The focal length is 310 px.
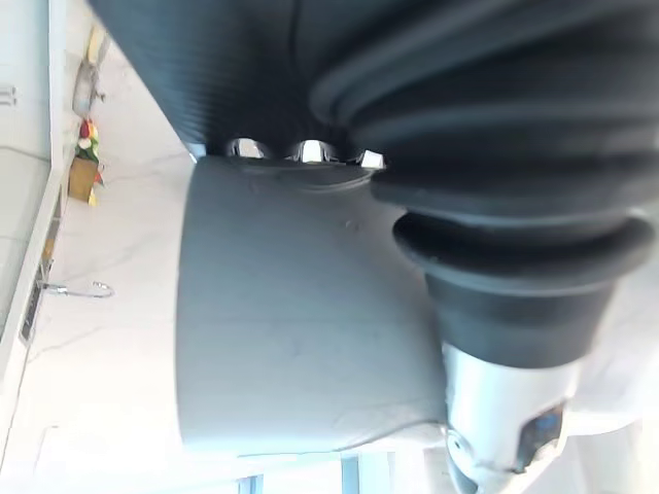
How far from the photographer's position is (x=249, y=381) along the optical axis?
7.2cm

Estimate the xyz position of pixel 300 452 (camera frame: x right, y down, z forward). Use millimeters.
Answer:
(-10, 51, 81)

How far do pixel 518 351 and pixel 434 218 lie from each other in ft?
0.101

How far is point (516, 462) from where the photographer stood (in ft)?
0.232

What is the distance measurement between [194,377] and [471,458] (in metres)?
0.067

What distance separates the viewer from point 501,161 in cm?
5.0

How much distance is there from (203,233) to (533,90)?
7.3cm

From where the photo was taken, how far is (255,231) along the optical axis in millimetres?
81

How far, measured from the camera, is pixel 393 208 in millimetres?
79

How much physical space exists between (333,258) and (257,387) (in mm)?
35

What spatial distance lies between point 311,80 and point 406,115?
2.3 centimetres

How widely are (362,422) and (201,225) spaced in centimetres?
6.4

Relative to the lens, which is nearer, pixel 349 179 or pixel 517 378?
pixel 517 378

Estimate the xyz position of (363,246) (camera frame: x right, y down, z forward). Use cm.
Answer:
(0.7, -0.2, 8.0)

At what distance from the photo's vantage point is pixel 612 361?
0.264 feet

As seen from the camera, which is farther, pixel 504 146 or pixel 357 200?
pixel 357 200

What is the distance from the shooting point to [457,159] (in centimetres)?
5.4

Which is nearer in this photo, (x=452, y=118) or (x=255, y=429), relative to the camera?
(x=452, y=118)

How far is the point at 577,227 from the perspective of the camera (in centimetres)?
5.6

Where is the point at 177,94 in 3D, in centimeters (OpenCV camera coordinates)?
(-3.9, -3.9, 7.6)

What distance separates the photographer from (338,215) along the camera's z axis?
3.24 inches
